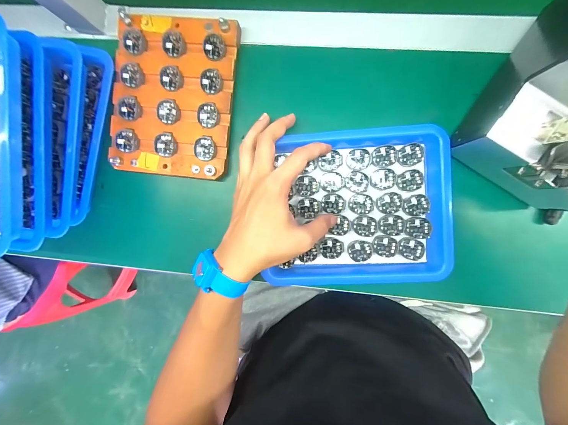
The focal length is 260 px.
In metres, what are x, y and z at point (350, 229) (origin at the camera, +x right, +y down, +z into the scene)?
(0.080, 0.020, 0.305)

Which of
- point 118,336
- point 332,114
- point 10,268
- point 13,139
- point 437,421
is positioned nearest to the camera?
point 437,421

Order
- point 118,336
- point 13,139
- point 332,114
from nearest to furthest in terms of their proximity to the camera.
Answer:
1. point 13,139
2. point 332,114
3. point 118,336

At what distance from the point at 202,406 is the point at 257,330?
0.14 metres

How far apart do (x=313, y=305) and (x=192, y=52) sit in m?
0.39

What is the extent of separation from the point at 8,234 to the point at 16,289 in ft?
1.62

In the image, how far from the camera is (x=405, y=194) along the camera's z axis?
295 mm

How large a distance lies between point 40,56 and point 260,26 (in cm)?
23.1

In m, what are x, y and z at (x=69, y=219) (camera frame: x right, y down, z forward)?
(-0.245, 0.008, 0.303)

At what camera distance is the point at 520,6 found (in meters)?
0.40

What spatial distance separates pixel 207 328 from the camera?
27.4 cm

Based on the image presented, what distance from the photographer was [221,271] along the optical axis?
0.830 feet

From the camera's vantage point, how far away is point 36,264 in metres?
0.61

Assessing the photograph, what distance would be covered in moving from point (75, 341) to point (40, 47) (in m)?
1.56

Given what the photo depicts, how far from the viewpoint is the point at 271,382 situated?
0.29m

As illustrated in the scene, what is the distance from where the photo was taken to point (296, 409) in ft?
0.81

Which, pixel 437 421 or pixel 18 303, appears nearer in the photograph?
pixel 437 421

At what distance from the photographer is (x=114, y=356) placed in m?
1.26

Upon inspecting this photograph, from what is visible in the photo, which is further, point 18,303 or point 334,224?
point 18,303

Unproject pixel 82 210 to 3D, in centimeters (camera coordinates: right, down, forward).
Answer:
(-24.9, -0.3, 32.8)

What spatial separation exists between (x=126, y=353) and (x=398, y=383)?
4.652 ft

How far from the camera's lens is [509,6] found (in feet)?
1.33

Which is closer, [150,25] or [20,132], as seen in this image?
[20,132]
